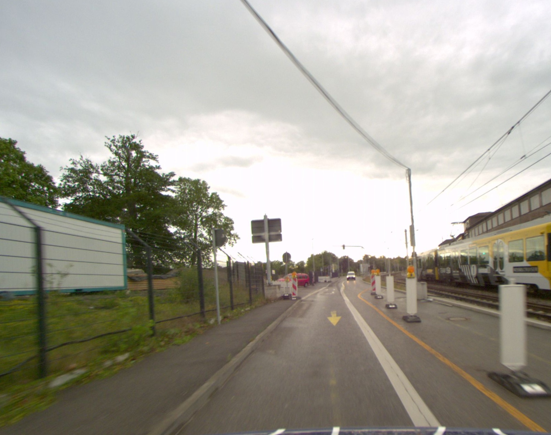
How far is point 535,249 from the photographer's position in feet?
52.5

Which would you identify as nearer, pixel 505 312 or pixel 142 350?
pixel 505 312

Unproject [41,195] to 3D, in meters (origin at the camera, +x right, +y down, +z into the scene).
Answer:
(-28.08, -2.06, 46.48)

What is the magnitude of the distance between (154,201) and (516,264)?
182 feet

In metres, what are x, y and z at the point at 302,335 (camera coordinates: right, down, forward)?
(0.75, 3.15, 8.04)

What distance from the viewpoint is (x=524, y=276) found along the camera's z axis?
13270 mm

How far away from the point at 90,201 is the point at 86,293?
47080 millimetres

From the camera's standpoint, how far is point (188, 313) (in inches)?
398

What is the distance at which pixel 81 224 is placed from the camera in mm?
13009

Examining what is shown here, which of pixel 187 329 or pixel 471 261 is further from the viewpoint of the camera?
pixel 471 261

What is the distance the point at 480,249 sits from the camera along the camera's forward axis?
61.2 ft

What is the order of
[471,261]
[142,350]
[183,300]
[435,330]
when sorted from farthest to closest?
[471,261] → [183,300] → [435,330] → [142,350]

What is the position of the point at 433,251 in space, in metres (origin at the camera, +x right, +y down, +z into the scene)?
(16.18, 3.24, 29.28)

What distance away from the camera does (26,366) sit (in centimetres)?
477

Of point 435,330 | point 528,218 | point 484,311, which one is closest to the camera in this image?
point 435,330

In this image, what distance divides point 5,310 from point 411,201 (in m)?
15.0

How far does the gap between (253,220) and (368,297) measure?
878 centimetres

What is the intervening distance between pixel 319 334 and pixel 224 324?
3.62 metres

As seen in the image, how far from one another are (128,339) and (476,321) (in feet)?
29.7

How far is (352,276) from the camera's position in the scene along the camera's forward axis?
211 ft

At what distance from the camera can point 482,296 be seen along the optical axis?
14690mm

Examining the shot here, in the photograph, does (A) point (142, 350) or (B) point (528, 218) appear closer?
(A) point (142, 350)

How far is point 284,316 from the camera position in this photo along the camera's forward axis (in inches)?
427
